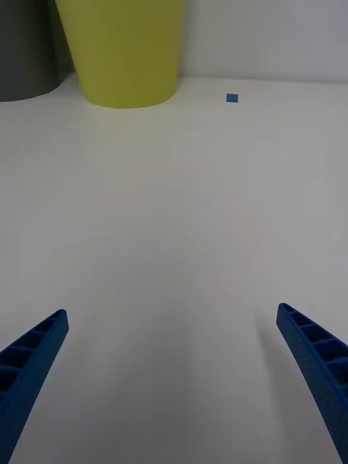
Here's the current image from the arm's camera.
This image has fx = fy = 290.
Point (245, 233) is 0 cm above the table.
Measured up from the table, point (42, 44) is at 7 cm.
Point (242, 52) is 4 cm above the table.
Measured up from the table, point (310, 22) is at 9 cm.
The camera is 17 cm above the table.
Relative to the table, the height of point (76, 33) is 9 cm.
